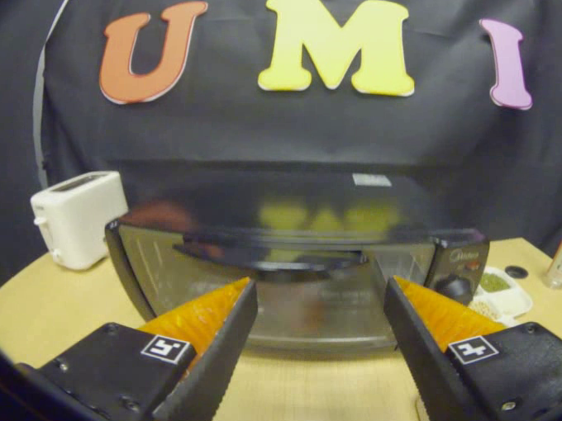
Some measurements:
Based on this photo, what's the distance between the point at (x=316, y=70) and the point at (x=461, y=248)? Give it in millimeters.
approximately 510 millimeters
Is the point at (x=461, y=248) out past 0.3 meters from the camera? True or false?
false
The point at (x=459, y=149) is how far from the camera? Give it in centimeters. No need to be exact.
approximately 52 centimeters
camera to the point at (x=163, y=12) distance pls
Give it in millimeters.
approximately 435 millimeters
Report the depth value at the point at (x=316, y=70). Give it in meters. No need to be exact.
approximately 0.50 meters
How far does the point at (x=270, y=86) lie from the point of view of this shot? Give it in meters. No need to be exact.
approximately 0.51 meters
